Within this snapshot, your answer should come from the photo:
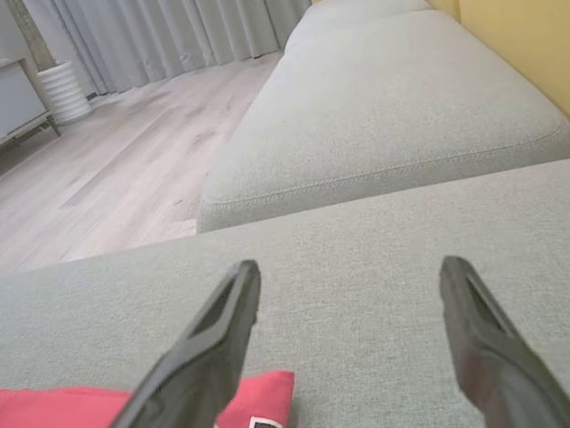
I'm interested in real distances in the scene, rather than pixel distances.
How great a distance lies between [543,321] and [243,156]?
546 mm

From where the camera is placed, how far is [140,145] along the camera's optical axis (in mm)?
2353

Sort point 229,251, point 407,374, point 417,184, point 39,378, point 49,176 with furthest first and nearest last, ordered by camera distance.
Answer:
point 49,176
point 417,184
point 229,251
point 39,378
point 407,374

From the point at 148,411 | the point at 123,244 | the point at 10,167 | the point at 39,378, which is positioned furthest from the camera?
the point at 10,167

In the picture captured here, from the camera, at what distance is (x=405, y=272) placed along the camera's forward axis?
0.32 meters

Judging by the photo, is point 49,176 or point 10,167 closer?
point 49,176

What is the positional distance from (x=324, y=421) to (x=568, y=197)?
0.909ft

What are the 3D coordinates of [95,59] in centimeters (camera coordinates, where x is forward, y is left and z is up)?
(392.6, 151.8, 124.5)

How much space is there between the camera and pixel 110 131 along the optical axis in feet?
9.16

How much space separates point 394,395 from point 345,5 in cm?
194.6

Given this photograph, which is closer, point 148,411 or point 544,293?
point 148,411

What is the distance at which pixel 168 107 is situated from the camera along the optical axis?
290.9 centimetres

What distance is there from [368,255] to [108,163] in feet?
6.82

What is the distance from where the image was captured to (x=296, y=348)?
28.9cm

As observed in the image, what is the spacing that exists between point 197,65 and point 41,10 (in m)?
1.14

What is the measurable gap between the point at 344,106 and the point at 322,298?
0.49 m

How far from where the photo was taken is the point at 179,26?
3716 mm

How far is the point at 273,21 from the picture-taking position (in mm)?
3568

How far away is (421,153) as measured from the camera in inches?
22.99

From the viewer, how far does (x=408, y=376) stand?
0.24 metres

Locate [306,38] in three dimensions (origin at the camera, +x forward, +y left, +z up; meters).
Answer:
(1.564, -0.075, 0.593)

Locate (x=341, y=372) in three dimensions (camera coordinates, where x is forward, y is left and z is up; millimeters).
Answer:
(262, -34, -94)

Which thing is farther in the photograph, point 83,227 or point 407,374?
point 83,227
